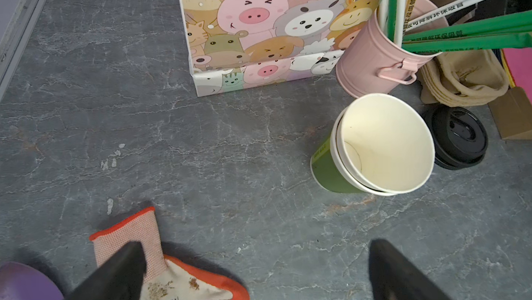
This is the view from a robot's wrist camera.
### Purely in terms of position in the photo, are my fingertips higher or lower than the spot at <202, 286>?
higher

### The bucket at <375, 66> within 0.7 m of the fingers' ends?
yes

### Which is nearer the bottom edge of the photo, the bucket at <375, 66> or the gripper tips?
the gripper tips

